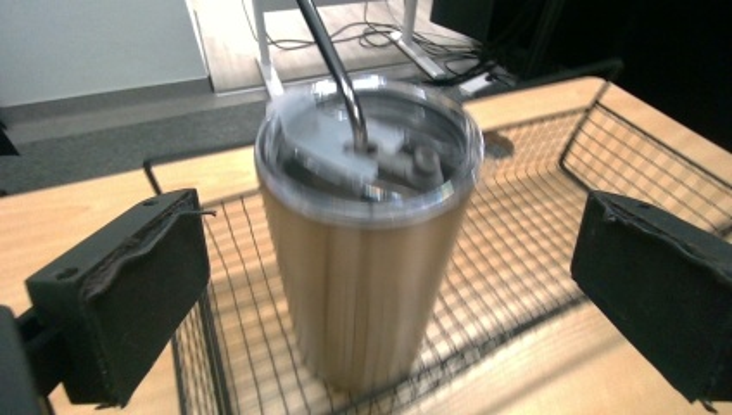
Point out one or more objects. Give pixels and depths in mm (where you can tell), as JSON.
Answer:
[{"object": "metal straw", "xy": [334, 70]}, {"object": "wire basket", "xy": [518, 260]}, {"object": "lidded steel tumbler", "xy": [366, 251]}, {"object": "worktop", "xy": [78, 208], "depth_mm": 335}]

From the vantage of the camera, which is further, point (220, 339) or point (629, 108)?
point (629, 108)

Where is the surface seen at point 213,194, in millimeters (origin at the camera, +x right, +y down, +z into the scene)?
(-144, -13, 352)

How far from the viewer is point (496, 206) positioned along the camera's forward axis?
348 mm

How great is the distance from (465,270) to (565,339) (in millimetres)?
83

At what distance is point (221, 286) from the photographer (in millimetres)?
283

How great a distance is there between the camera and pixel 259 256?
0.985ft

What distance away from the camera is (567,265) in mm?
305

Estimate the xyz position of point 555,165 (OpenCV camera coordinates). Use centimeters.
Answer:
(19.9, -4.5, 39.3)

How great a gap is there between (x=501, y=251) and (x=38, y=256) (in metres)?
0.376

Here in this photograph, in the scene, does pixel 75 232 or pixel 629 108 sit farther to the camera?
pixel 629 108

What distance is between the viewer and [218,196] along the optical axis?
0.350 meters

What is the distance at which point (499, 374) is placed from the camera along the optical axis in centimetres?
24.5

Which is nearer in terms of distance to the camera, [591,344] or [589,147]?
[591,344]

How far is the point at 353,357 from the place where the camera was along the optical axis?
19.7 cm

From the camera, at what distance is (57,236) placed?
31.3cm

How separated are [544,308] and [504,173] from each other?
0.150 m

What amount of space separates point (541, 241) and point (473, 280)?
78mm
